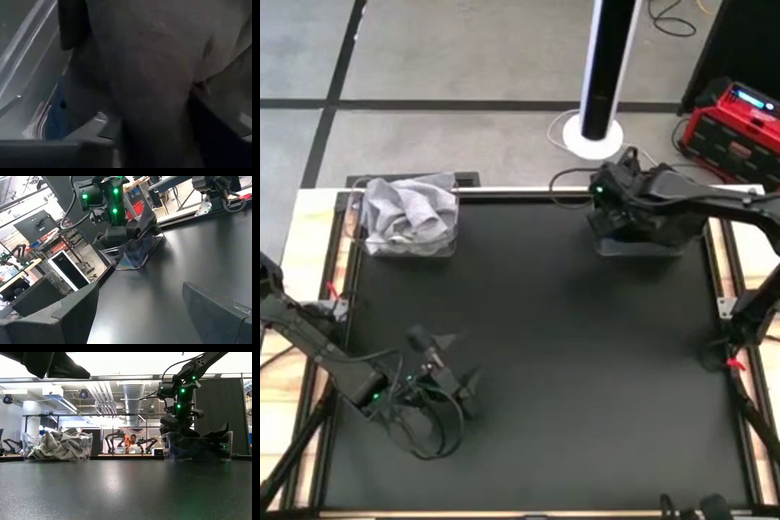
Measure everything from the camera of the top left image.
gripper lateral delta to the cloth at (x=155, y=115) - 0.007 metres to the left
sideways move to the dark towel at (x=149, y=45) - 0.010 metres to the left
